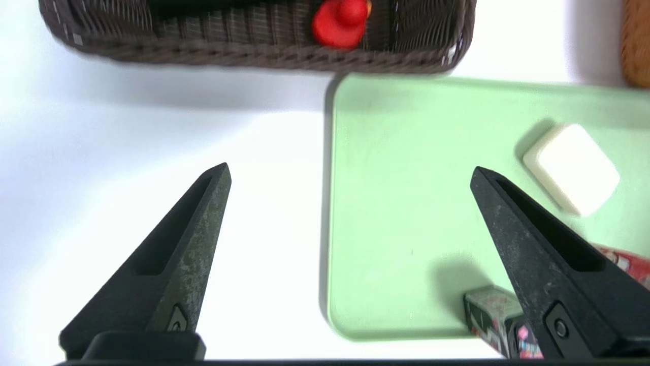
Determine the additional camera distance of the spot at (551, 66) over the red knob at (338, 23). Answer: 6.8 cm
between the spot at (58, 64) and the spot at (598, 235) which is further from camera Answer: the spot at (598, 235)
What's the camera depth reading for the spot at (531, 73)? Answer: 35.3 cm
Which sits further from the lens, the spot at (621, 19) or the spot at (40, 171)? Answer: the spot at (621, 19)
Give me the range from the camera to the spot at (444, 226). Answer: 34.0 cm
